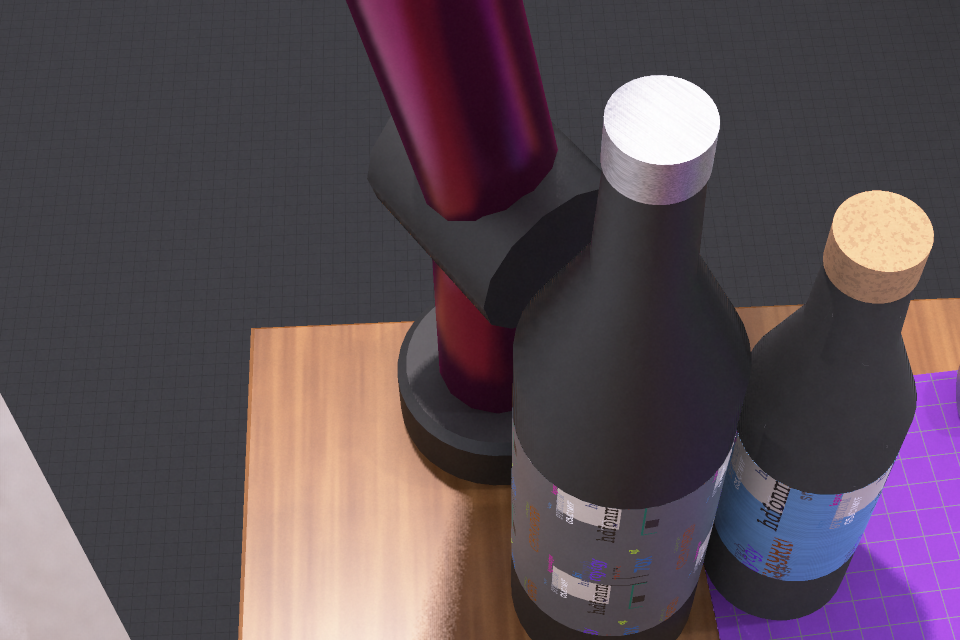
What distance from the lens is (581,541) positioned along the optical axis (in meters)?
0.547

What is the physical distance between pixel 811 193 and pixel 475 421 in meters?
1.363

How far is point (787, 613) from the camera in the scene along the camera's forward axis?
0.650m

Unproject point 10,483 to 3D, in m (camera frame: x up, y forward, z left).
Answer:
(-0.083, 0.810, 0.238)

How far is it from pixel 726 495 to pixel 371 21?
0.814 feet

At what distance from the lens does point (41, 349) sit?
184.8 cm

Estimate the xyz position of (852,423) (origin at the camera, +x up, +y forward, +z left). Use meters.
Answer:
(-0.034, 0.529, -0.123)

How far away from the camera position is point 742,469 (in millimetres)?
579

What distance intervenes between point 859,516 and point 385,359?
0.779 feet

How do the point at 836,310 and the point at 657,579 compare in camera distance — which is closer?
the point at 836,310

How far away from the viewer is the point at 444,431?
0.668 meters

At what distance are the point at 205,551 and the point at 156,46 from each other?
73.4 cm

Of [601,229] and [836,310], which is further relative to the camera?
[836,310]

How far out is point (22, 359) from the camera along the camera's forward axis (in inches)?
72.47

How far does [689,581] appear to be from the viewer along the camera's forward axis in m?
0.601

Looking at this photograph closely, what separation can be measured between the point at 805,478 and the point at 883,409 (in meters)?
0.040

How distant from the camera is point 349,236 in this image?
1.929 m

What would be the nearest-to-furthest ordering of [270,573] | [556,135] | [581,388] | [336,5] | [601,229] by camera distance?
[601,229] < [581,388] < [556,135] < [270,573] < [336,5]

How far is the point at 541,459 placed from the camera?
51.9 cm

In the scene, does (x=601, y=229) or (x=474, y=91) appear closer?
(x=601, y=229)

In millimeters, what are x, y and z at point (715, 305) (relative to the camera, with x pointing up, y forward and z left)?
(4, 477, -70)

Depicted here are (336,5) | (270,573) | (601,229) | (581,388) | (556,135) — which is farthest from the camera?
(336,5)

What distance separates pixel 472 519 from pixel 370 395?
0.077 metres
